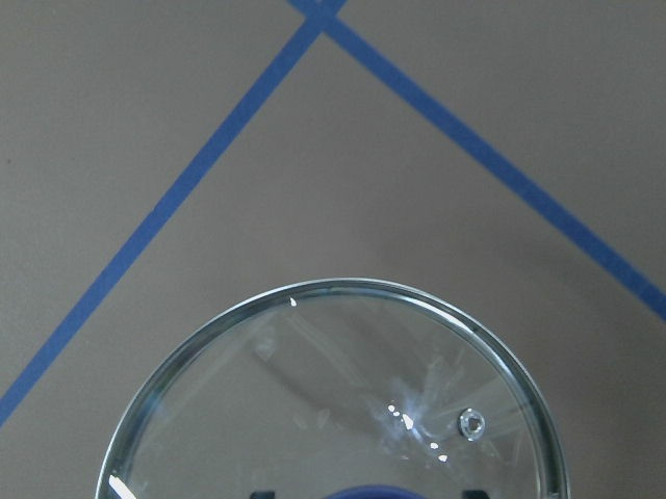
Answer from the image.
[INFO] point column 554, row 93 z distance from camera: 9.3 inches
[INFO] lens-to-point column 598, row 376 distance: 9.7 inches
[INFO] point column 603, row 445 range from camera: 9.8 inches
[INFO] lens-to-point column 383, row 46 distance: 9.5 inches
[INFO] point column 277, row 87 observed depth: 9.8 inches
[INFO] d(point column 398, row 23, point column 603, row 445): 9.5 inches
